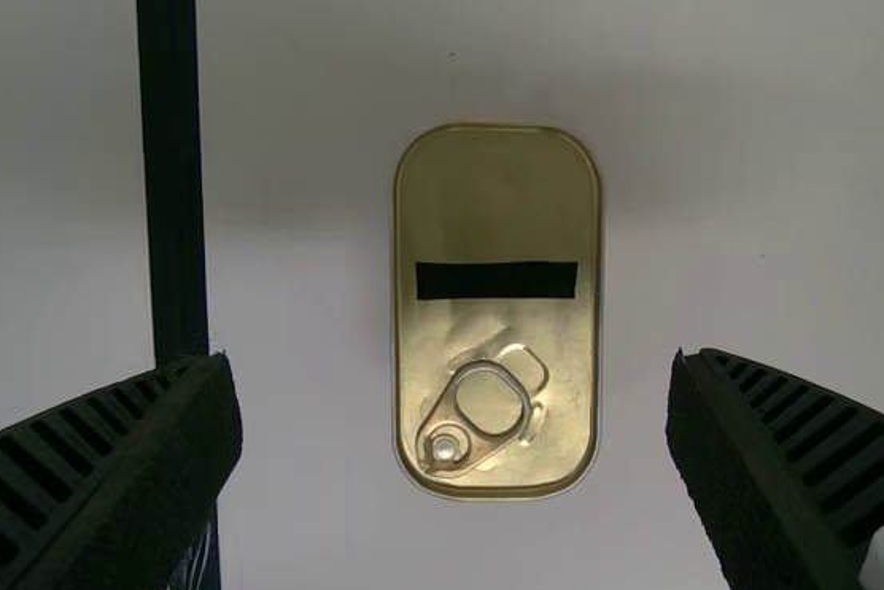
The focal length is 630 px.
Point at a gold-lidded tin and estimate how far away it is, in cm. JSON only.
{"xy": [500, 223], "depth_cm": 16.7}
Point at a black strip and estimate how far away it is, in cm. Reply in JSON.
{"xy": [492, 279], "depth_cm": 16.9}
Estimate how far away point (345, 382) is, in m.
0.21
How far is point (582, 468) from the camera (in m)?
0.17
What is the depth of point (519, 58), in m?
0.21
